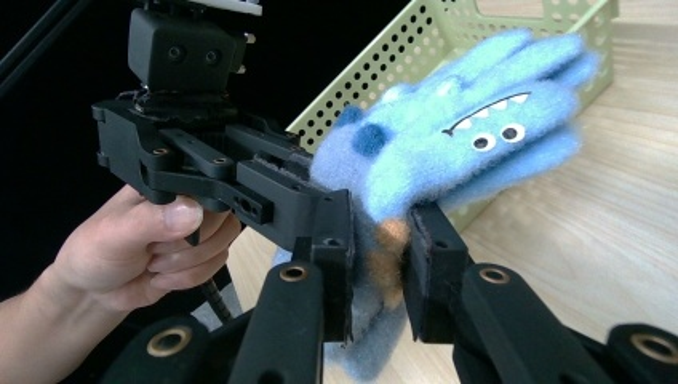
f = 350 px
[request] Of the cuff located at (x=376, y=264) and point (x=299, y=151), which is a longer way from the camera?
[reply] point (x=299, y=151)
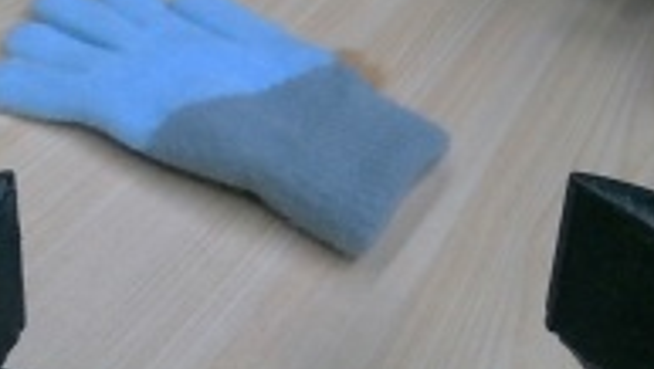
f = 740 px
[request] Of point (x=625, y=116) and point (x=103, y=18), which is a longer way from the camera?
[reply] point (x=625, y=116)
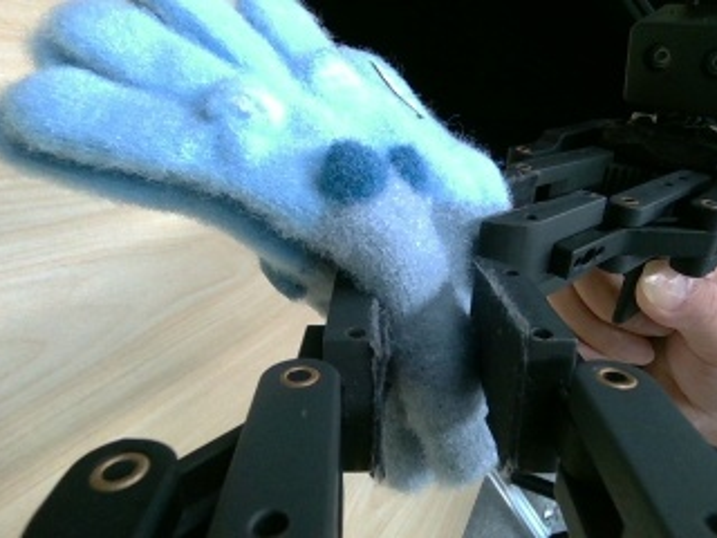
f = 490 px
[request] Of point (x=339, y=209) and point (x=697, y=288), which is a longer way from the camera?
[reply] point (x=697, y=288)
